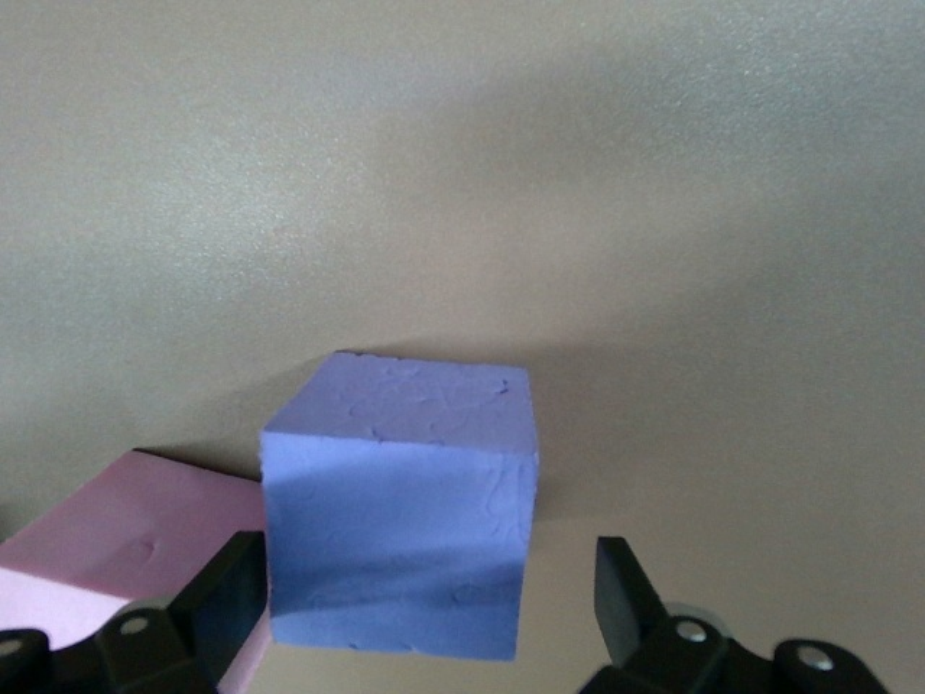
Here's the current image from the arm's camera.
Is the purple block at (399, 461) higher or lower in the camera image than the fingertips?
higher
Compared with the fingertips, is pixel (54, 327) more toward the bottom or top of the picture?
top
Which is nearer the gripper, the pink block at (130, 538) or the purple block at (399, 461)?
purple block
